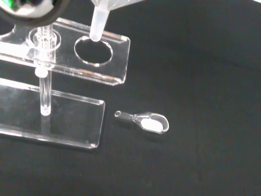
Question: how far is the spot at (x=212, y=81) from the spot at (x=206, y=150) in real life
Use cm.
Answer: 18.6

Question: The spot at (x=181, y=10): more than 40 cm from the lens or not? Yes or no?
Answer: Yes.

Question: Roughly how far is the spot at (x=229, y=67) from the spot at (x=227, y=147) in the actual scene, in cm?
Answer: 23.1

Question: So how far away from us is the spot at (x=132, y=154) in this picture, in cm?
Answer: 44.4

Question: Compare the spot at (x=209, y=65) with the spot at (x=227, y=147): which one is closer to the camera?
Answer: spot at (x=227, y=147)

Question: depth of the spot at (x=206, y=150)
Use cm.
Answer: 49.3

Question: Compute the depth of the spot at (x=212, y=81) in camera coordinates. Use cm.
Answer: 60.1

